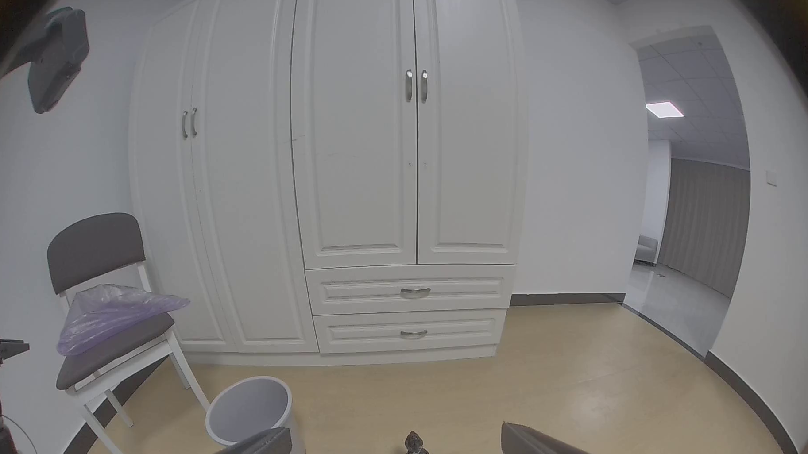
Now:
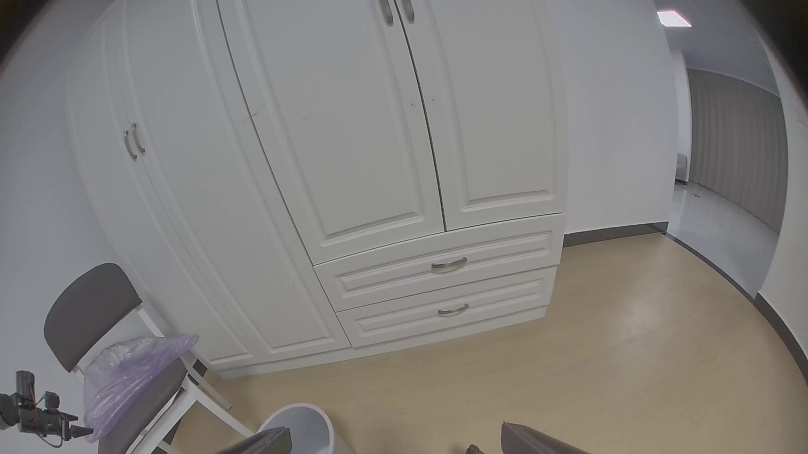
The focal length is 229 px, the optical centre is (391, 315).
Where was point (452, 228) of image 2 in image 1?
[422, 262]
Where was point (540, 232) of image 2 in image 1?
[494, 278]
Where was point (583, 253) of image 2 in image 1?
[539, 312]
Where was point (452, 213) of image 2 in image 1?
[424, 250]
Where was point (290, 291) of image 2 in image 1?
[279, 288]
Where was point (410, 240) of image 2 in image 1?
[387, 265]
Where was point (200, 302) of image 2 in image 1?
[194, 279]
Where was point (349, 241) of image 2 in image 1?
[339, 256]
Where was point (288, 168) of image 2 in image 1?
[308, 188]
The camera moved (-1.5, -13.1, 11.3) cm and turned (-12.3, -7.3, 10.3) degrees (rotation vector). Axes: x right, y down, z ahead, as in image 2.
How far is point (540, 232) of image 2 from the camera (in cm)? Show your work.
Match in image 1: (494, 278)
Lens distortion: too large to triangulate
Depth by eye ≈ 61.1 cm
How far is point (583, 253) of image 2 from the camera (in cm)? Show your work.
Match in image 1: (539, 312)
Lens distortion: too large to triangulate
Depth by eye ≈ 111.8 cm
